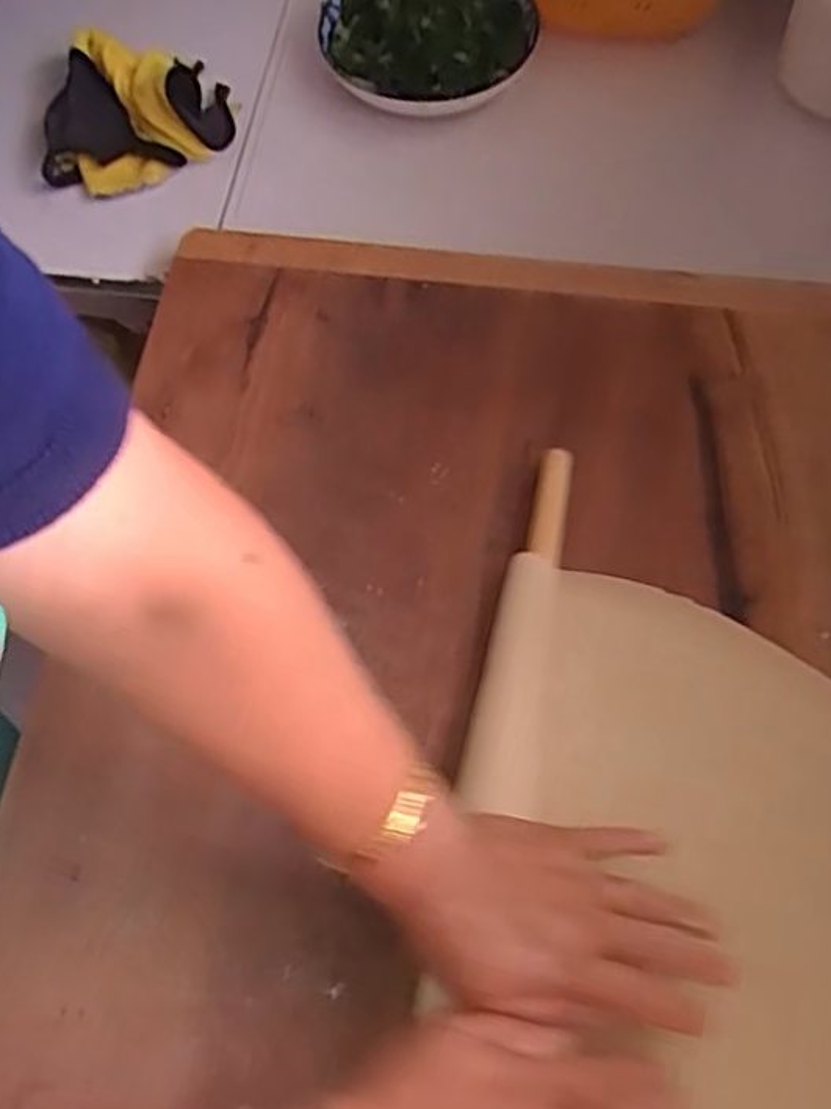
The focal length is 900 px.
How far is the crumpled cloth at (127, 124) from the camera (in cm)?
73.1
